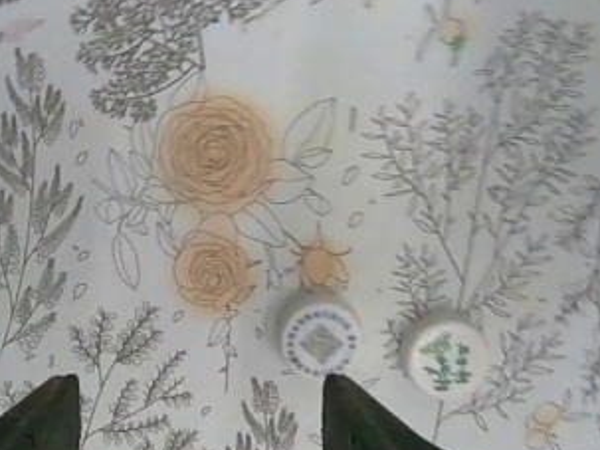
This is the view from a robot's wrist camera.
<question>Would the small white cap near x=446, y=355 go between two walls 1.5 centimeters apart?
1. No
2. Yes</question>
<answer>1. No</answer>
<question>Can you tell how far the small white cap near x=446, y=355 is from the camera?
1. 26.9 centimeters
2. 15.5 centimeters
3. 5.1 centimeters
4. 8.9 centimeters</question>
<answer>1. 26.9 centimeters</answer>
